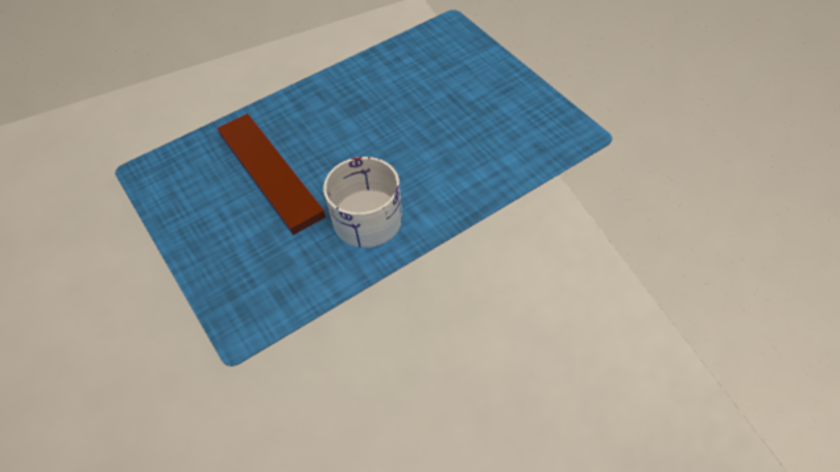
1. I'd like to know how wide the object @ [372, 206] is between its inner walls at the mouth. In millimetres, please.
51
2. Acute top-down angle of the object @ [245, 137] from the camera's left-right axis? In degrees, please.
56
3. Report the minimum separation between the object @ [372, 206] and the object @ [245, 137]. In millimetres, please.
6
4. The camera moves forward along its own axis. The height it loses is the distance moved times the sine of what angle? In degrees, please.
53
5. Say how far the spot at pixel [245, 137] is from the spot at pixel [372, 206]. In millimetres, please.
130
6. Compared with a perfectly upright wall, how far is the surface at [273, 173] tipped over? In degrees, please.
90
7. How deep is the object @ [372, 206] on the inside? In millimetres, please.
35
